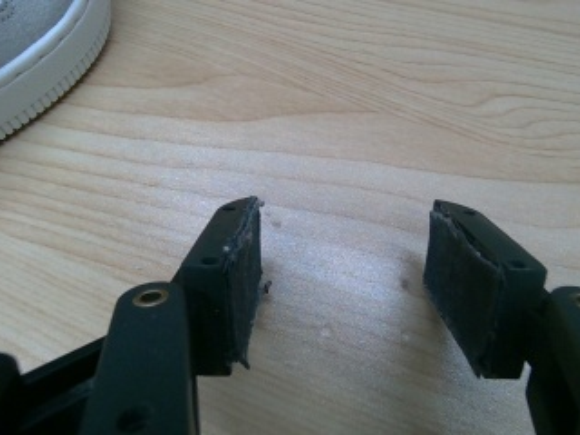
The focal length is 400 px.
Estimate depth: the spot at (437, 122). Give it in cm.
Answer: Estimated at 13.4 cm.
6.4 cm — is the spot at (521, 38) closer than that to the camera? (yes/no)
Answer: no
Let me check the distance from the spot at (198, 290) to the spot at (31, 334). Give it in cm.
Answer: Approximately 6.4 cm.
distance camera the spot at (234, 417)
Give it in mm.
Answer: It's 92 mm away.
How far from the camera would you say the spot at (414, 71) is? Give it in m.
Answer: 0.147 m from the camera.
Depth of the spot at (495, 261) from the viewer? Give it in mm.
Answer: About 66 mm from the camera.
